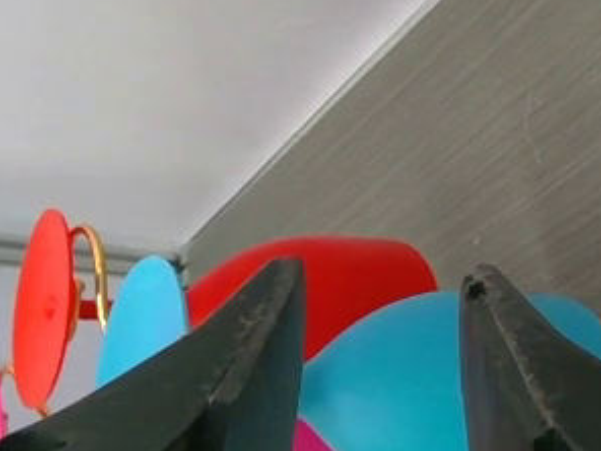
Q: Camera-to-point (575, 356) range? Use a full sentence.
A: From where the picture was taken, point (575, 356) is about 9.6 cm away.
Q: Say the depth of point (368, 364). Use a full sentence.
A: The scene depth at point (368, 364) is 28.6 cm.
Q: the depth at point (364, 431)? Use a full sentence.
A: From the viewpoint of this photo, point (364, 431) is 28.5 cm away.
